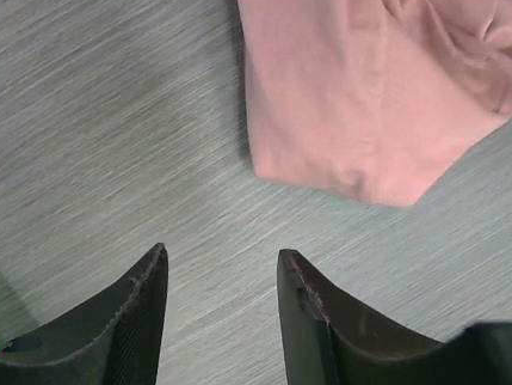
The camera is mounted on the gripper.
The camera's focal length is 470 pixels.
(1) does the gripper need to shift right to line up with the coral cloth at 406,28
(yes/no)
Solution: yes
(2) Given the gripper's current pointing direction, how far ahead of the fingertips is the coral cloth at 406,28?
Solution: ~16.0 cm
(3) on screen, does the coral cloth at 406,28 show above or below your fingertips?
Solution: above
